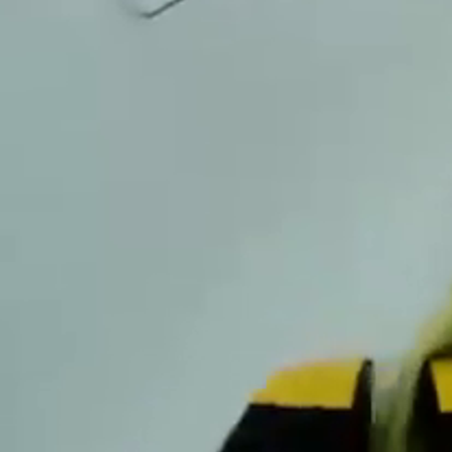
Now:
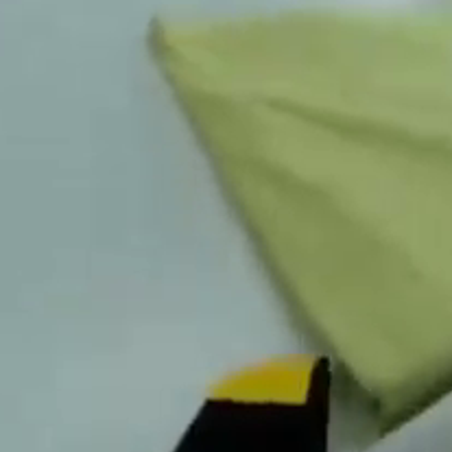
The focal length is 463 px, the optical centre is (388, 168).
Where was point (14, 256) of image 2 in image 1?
out of view
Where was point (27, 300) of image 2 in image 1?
out of view
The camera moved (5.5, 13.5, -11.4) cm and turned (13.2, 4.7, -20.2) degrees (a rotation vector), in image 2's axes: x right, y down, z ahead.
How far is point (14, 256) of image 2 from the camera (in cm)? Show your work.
Match in image 1: out of view, so can't triangulate
Depth: about 11.7 cm
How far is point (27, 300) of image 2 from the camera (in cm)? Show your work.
Match in image 1: out of view, so can't triangulate
Depth: about 10.9 cm
